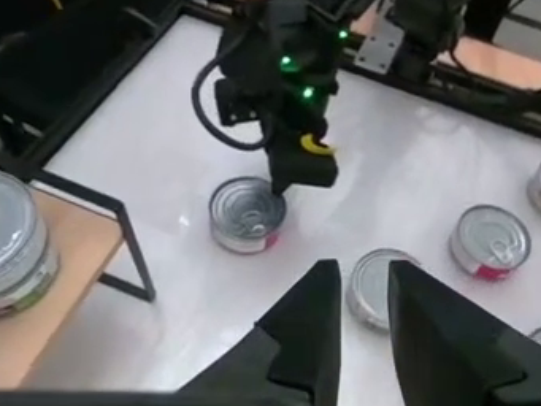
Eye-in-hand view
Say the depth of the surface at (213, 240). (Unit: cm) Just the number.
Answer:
59.0
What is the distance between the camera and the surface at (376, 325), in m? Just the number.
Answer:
0.521
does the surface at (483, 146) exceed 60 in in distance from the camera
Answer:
No
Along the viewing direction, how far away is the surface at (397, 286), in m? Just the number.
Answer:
0.093
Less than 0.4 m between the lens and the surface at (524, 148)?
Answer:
No
